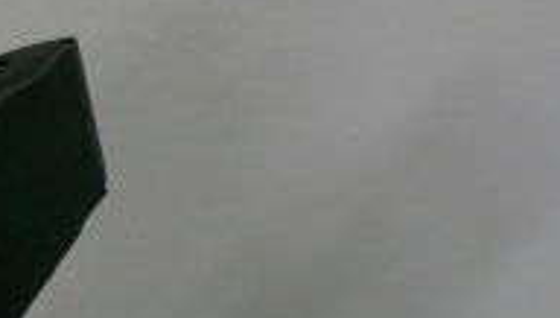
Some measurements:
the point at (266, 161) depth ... 17.4 centimeters.
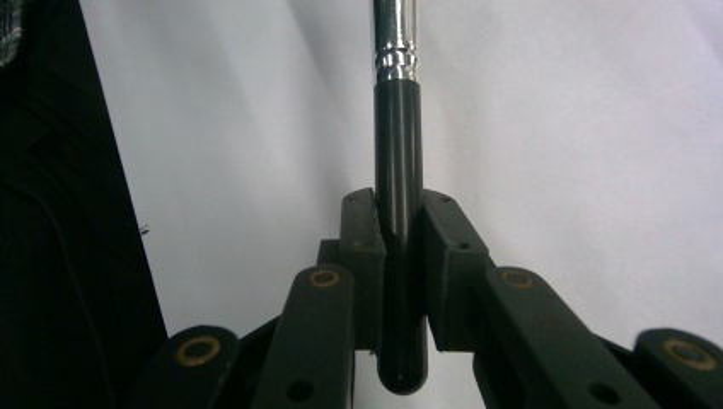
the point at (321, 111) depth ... 15.8 centimeters.
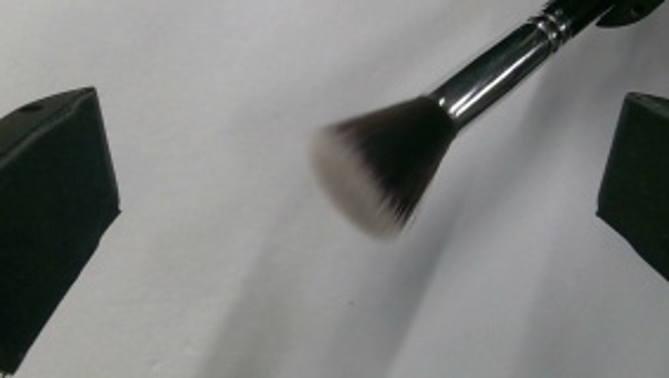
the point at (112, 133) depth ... 18.1 centimeters.
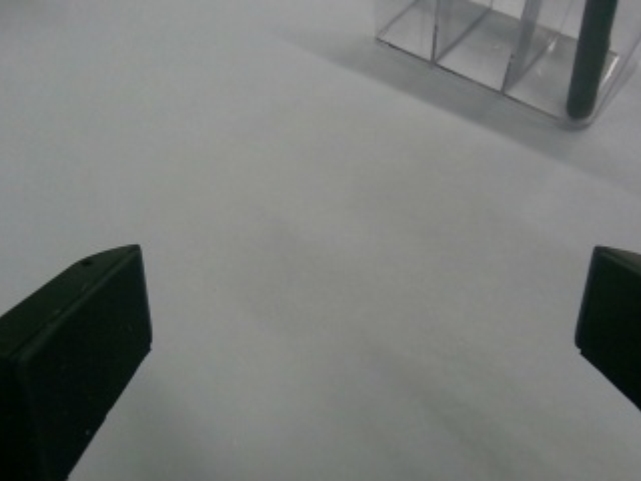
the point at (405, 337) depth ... 17.1 centimeters.
